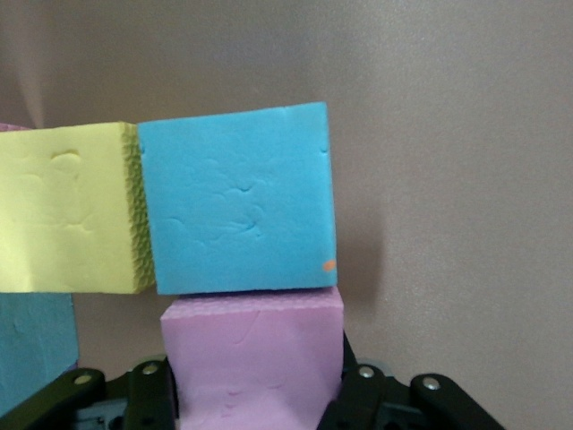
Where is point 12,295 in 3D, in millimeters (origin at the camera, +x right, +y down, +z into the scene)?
(-119, 33, 148)

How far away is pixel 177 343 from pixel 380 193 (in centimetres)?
10.7

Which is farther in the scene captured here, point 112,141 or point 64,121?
point 64,121

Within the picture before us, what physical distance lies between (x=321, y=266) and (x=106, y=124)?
0.274 feet

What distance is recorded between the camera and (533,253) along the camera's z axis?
0.518 ft

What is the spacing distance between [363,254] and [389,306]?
0.029 metres

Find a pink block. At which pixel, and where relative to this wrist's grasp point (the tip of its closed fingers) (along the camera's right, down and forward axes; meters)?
(252, 358), offset (-0.002, -0.015, -0.048)

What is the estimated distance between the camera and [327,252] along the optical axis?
109 millimetres

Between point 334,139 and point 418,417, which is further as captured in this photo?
point 334,139

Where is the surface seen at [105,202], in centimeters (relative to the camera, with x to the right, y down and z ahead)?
(-6.2, -0.5, 11.6)

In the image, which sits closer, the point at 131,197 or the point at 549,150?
the point at 131,197

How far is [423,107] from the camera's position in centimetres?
15.5

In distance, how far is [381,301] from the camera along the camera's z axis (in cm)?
16.9

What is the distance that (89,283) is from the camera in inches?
4.77

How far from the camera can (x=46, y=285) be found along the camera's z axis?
12.3 centimetres

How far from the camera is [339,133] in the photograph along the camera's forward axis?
161mm

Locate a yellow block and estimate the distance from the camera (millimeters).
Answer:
[67, 210], 118 millimeters

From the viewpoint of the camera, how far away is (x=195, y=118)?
107 millimetres

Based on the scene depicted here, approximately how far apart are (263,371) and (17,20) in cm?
20.3
